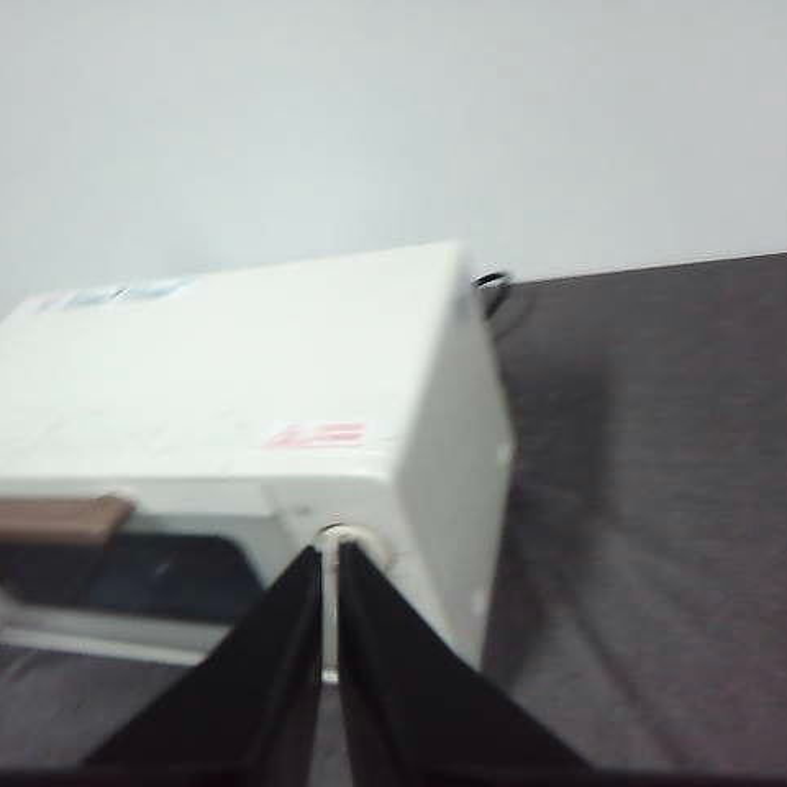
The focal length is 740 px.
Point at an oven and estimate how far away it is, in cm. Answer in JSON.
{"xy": [233, 427], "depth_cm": 36.7}
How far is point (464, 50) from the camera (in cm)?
64.5
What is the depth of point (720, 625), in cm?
42.6
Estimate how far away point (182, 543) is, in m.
0.40
